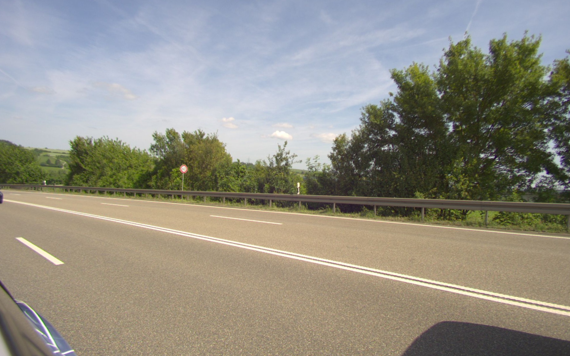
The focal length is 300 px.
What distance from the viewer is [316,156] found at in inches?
667

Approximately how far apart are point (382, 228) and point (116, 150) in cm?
3743

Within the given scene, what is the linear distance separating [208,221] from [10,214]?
1044cm

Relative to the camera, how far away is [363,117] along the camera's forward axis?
1469cm

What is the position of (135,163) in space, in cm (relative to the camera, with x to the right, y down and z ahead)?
(-1695, -155, 3398)

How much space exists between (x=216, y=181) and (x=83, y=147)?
27.8m

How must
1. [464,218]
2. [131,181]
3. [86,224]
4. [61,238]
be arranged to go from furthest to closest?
[131,181] → [464,218] → [86,224] → [61,238]

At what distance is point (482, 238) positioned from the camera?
7.78 m

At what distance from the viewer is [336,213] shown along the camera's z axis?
45.6 feet

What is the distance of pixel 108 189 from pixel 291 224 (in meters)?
25.4

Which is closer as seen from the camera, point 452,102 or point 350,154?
point 452,102

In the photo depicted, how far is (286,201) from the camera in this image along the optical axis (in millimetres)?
15339

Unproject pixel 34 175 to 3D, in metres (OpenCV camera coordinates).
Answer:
(-45.87, -0.53, 54.72)

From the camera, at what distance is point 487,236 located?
8020 mm

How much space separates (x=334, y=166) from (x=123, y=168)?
2602cm

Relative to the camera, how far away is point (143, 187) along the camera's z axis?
29.5 m

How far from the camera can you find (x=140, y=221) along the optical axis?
37.6 ft

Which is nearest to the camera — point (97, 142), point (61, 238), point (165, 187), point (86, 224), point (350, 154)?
point (61, 238)

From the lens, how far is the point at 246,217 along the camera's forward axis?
12866 mm

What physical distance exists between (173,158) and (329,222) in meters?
21.1

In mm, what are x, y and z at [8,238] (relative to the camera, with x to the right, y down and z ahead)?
(-7403, 1579, 7979)

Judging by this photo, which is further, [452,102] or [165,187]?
[165,187]

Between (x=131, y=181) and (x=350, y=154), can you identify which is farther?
(x=131, y=181)
